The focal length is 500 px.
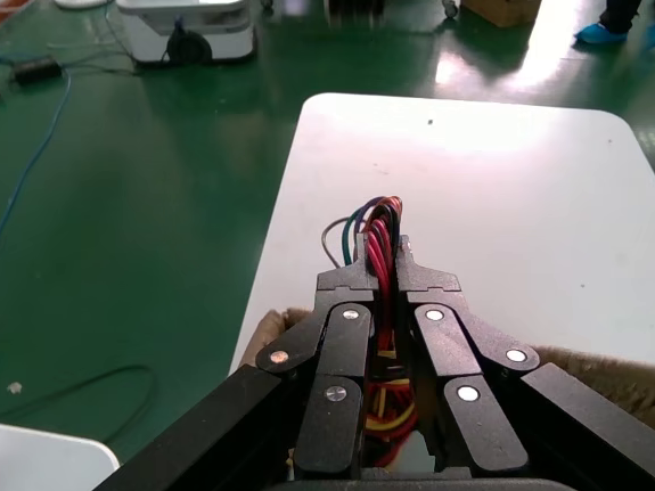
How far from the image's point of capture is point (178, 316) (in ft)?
4.99

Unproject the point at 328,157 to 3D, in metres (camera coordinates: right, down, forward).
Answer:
(0.003, -0.138, 0.785)

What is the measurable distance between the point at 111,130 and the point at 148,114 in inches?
6.95

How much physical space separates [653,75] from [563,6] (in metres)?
0.80

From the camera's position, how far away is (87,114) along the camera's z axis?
2253 mm

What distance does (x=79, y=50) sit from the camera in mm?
2645

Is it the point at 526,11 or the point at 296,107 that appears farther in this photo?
the point at 526,11

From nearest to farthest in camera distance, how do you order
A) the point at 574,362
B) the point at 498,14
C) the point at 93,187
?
the point at 574,362 → the point at 93,187 → the point at 498,14

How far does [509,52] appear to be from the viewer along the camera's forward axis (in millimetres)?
2541

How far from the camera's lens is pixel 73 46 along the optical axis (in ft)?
8.76

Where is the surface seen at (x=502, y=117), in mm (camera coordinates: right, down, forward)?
(306, -222, 851)

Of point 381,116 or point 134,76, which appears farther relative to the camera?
point 134,76

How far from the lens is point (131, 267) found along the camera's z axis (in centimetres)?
165.3

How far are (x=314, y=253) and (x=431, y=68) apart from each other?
207.0 centimetres

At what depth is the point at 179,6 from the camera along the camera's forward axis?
7.447 ft

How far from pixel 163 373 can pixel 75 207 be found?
0.81 m

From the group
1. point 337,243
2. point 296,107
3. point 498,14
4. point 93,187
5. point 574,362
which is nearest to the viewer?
point 574,362

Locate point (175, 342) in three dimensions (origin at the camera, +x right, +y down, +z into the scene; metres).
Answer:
(-0.438, 0.282, 1.460)

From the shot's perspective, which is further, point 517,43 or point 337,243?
point 517,43

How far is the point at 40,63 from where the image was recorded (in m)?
2.45

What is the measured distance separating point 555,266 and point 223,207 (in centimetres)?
139.1

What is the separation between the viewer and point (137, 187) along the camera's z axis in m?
1.91

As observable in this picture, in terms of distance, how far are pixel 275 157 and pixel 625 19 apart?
1.97 metres
